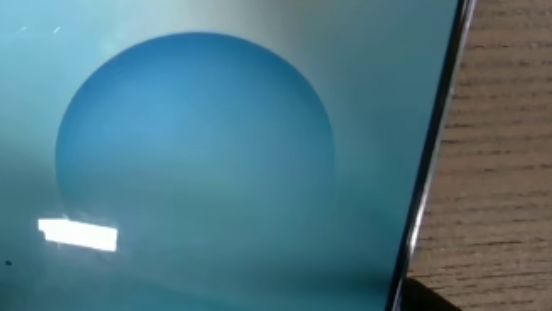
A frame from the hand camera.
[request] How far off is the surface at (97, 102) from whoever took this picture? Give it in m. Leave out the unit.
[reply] 0.074
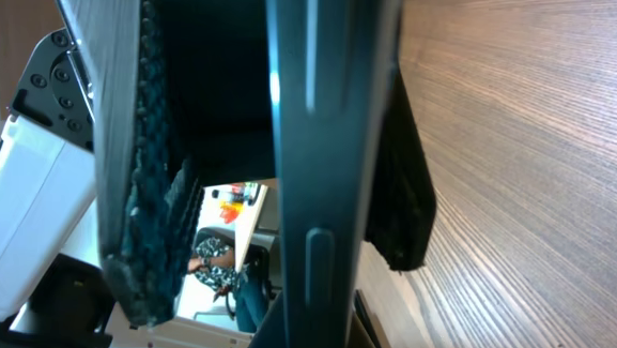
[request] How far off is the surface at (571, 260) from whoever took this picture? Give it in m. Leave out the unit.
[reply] 0.271
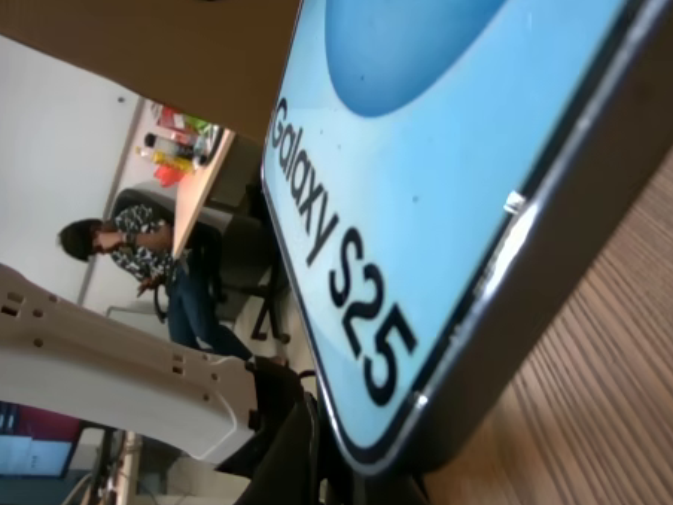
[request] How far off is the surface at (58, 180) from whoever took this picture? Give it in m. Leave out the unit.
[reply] 2.345
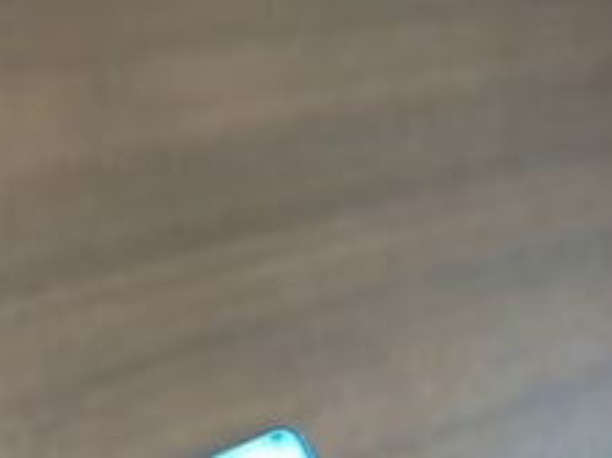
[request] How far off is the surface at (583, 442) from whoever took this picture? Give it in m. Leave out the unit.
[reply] 0.347
